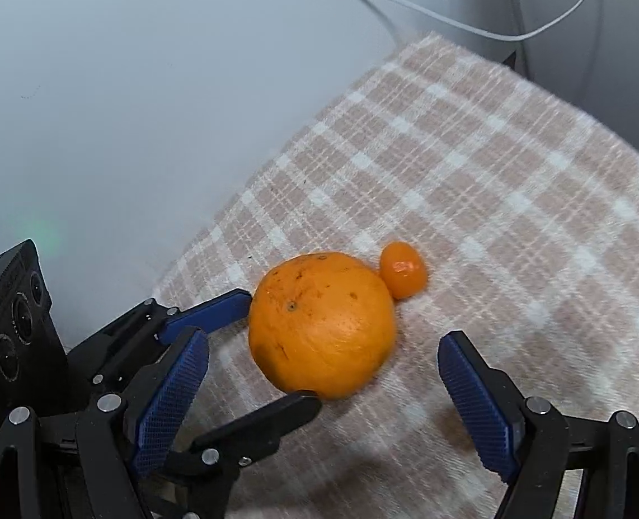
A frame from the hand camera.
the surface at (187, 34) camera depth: 0.17 m.
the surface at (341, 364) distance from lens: 0.14 m.
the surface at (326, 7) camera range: 0.21 m.
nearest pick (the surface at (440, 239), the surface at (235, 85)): The surface at (440, 239).
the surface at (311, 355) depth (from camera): 0.14 m.
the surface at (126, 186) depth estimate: 0.22 m.
